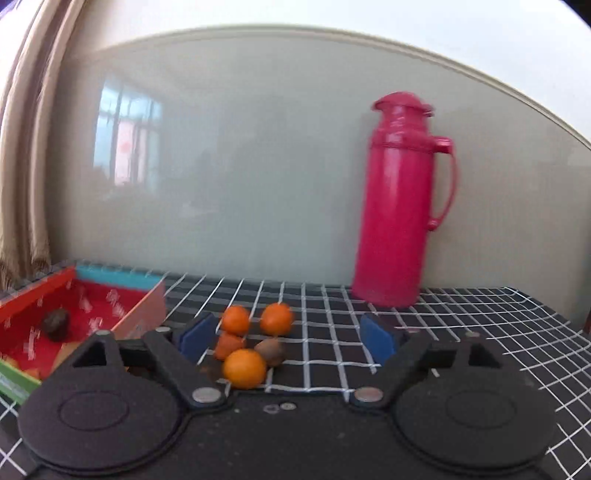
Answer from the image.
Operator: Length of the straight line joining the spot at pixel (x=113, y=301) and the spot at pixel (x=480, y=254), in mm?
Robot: around 774 millimeters
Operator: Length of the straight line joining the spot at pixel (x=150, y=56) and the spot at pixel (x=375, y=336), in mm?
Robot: around 708 millimeters
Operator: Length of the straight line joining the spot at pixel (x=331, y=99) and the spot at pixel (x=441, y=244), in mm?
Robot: around 399 millimeters
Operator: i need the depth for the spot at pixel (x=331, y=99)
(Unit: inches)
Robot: around 19.5 inches
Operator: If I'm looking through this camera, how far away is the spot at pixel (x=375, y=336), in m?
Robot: around 0.114 meters
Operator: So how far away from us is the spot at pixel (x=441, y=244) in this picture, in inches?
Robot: around 22.0 inches
